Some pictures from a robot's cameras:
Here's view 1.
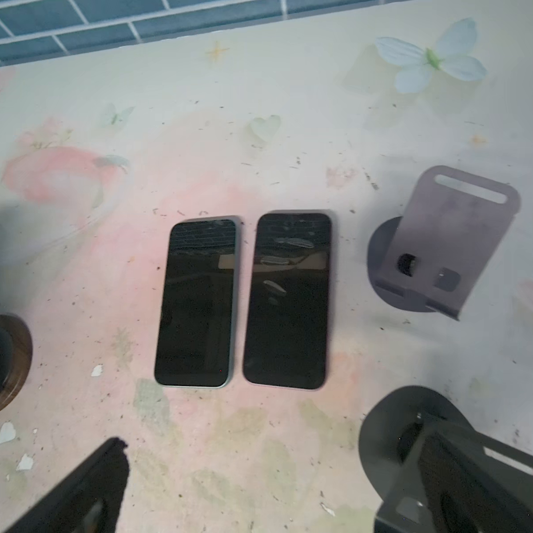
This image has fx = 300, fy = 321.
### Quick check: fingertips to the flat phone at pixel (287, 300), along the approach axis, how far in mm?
Roughly 165 millimetres.

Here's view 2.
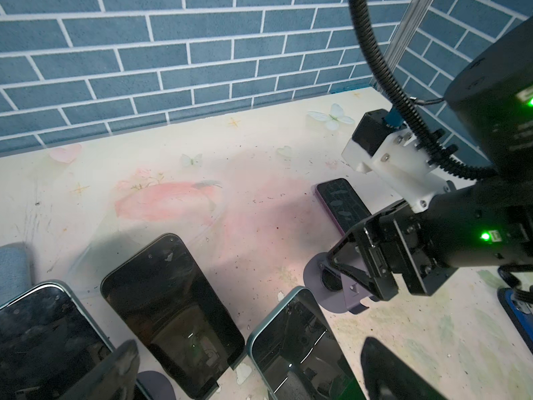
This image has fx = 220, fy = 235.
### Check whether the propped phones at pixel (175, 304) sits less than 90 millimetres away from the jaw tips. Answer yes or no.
No.

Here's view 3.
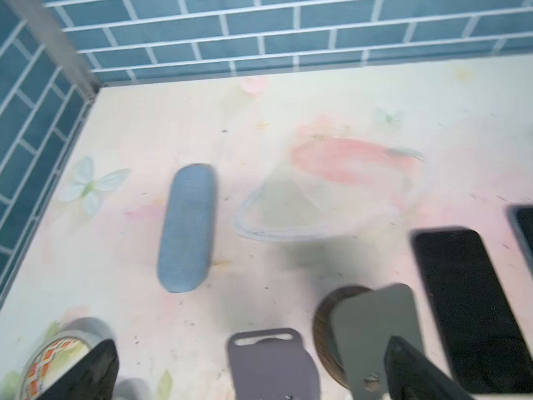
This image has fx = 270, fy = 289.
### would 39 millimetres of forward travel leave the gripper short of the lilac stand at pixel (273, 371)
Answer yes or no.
Yes.

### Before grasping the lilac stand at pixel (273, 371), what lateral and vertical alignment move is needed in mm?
19 millimetres right, 108 millimetres down.

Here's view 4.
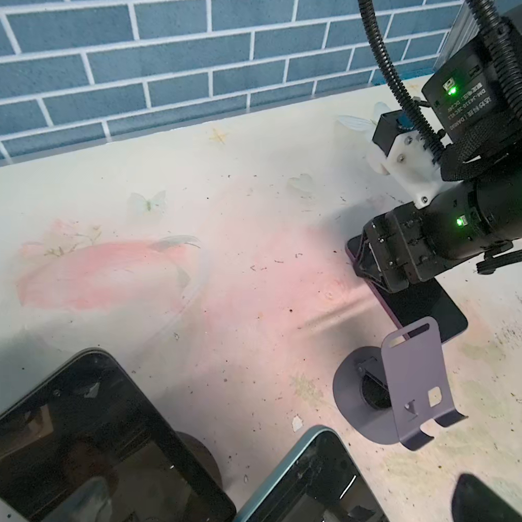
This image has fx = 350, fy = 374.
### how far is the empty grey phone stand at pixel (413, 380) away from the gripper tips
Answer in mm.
Roughly 203 millimetres.

